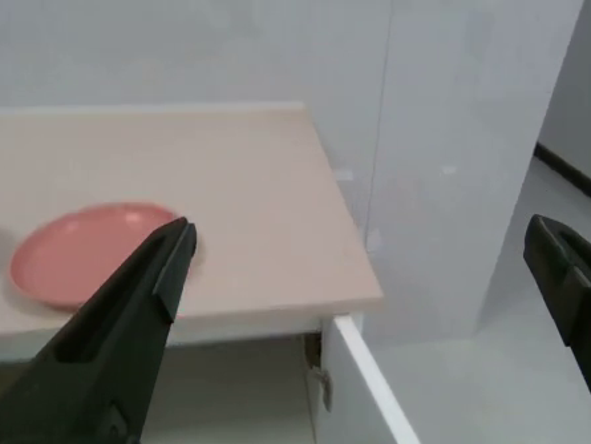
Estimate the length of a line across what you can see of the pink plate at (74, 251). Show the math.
True span ~ 15.3 cm
Edges: (27, 296), (127, 203)
Span in the image = sqrt((127 - 27)**2 + (296 - 203)**2) = 137 px
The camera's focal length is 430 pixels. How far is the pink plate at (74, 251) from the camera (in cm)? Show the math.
Distance from the camera = focal length * true span / span in the image = 430 * 15.3 / 137 = 48.0 cm
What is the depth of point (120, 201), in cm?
55.9
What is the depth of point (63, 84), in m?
0.829
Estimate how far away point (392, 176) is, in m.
1.075
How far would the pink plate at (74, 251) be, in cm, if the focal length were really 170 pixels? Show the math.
Distance from the camera = focal length * true span / span in the image = 170 * 15.3 / 137 = 19.0 cm
